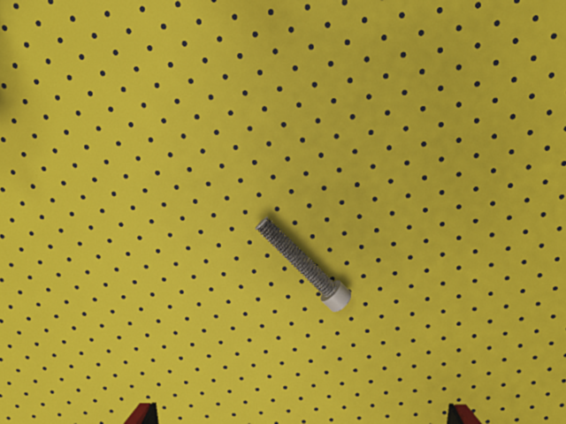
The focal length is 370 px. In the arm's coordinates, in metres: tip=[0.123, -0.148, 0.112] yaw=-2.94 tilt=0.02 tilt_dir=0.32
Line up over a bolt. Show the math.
Bolt: pixel (307, 267)
Where the gripper would land: (303, 273)
Gap right in the image: about 0.002 m
Gap up in the image: about 0.011 m
Image right, in the arm's axes = (cos(yaw), sin(yaw)) = (cos(-2.94), sin(-2.94)) = (-0.980, -0.200)
Image up, in the arm's axes = (-sin(yaw), cos(yaw)) = (0.200, -0.980)
Move = gap right * image right + gap up * image up = 0.002 * (-0.980, -0.200) + 0.011 * (0.200, -0.980) = (0.000, -0.011) m
Goal = tip + move = (0.123, -0.148) + (0.000, -0.011) = (0.123, -0.159) m
Distance to move = sqrt(0.000^2 + (-0.011)^2) = 0.011 m
Lined up before the move (within 0.02 m)? 0.011 < 0.02, so yes
